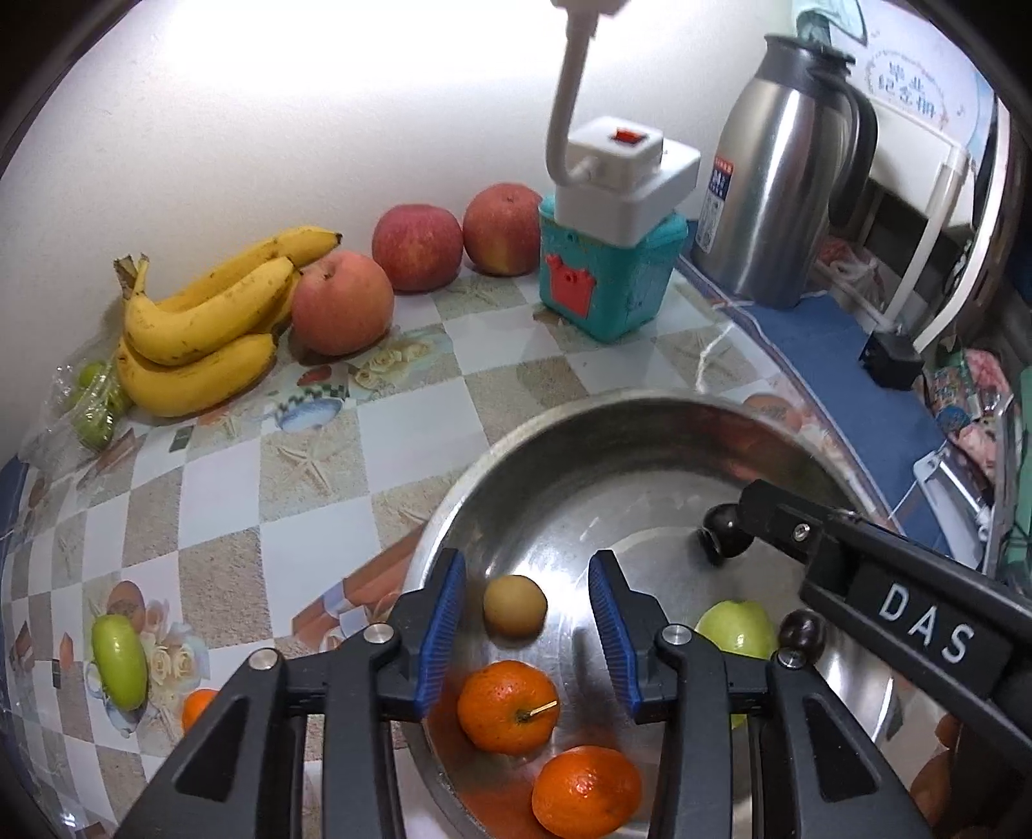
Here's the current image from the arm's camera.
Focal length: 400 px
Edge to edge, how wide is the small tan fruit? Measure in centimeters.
2.6
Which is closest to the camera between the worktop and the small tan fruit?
small tan fruit
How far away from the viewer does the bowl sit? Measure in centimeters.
18.2
